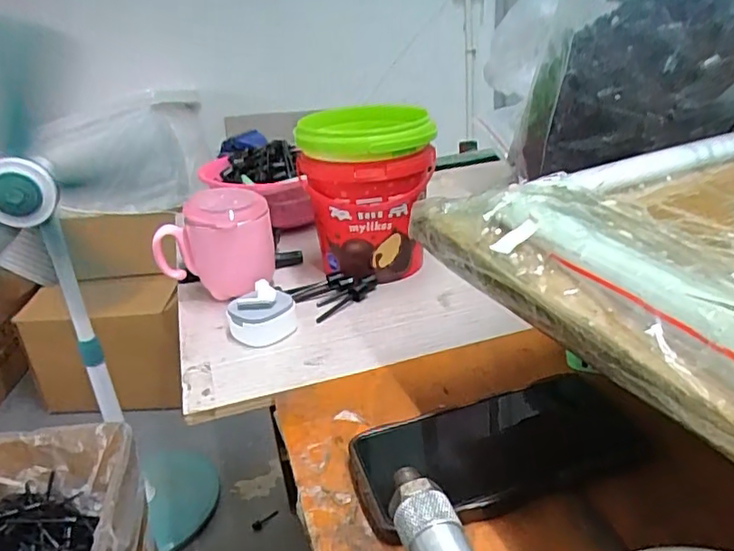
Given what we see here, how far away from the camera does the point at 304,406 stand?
410 mm

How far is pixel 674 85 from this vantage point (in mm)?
397

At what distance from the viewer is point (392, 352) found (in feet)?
1.526

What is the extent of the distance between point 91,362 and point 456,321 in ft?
2.816

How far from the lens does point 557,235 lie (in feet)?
0.915

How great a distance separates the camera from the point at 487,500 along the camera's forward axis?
305mm

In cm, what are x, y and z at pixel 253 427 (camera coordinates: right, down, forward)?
(-26.7, 35.6, 134.8)

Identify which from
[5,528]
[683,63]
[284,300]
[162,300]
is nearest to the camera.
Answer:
[683,63]

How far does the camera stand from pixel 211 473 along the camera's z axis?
135.0cm

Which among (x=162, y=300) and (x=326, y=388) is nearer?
(x=326, y=388)

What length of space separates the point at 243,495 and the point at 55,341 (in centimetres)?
70.4

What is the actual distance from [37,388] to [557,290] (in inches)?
68.13

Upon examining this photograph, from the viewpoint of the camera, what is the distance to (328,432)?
380 mm

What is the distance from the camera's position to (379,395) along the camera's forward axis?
0.409 metres

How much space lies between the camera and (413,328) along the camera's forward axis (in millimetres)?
496

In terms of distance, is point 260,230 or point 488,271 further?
point 260,230

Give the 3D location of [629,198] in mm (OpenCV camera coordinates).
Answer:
(153, -45, 335)

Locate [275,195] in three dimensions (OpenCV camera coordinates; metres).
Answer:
(-0.107, -0.093, 0.668)

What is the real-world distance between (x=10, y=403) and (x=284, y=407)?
1.570 m

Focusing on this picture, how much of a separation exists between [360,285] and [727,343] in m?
0.389

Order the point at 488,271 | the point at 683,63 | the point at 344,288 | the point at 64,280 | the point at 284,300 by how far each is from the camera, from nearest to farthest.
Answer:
the point at 488,271
the point at 683,63
the point at 284,300
the point at 344,288
the point at 64,280

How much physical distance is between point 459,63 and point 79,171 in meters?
1.341

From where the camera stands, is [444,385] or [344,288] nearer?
[444,385]
